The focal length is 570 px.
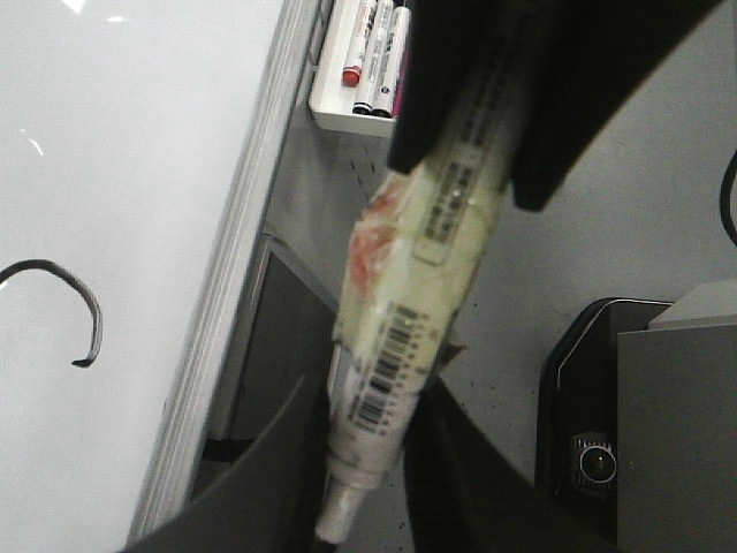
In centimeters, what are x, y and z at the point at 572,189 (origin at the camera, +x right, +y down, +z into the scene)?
(40.4, -12.7, 113.1)

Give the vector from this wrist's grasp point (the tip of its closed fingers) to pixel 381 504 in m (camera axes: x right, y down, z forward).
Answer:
(0.022, 0.397, 0.866)

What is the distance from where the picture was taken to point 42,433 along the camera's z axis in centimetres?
20.8

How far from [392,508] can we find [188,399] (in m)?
0.831

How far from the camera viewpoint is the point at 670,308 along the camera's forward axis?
0.859 metres

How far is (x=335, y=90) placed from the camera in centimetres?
45.4

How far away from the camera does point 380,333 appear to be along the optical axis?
0.327 ft

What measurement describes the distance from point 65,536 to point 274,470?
0.592 feet

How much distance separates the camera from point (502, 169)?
88mm

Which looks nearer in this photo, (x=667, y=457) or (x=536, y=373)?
(x=667, y=457)

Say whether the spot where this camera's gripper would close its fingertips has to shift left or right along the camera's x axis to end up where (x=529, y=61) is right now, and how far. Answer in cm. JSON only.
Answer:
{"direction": "right", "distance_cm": 2.3}

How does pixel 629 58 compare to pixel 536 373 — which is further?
pixel 536 373

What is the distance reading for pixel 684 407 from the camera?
63.9 centimetres

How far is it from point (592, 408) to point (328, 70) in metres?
0.649

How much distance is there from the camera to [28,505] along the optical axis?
0.203 metres

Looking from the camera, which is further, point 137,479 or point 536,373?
point 536,373

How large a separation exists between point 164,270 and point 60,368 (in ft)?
0.178

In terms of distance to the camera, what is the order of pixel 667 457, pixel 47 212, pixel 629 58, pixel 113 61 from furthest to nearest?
pixel 667 457 > pixel 113 61 > pixel 47 212 > pixel 629 58

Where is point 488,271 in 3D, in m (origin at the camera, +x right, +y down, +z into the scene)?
(0.232, 0.034, 1.101)

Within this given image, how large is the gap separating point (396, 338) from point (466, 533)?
0.126 ft

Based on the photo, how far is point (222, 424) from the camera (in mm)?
361

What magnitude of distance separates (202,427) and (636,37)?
0.738 feet

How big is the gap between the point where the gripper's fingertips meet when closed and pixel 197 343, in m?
0.153

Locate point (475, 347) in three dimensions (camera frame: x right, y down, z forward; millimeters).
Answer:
(196, 174, 1055)

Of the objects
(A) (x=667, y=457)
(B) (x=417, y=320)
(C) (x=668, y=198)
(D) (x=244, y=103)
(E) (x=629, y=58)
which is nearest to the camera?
(E) (x=629, y=58)

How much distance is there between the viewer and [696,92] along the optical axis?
1.163 meters

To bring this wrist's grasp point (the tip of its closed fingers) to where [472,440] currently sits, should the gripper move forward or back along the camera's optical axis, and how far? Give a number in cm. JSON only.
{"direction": "back", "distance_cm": 2.9}
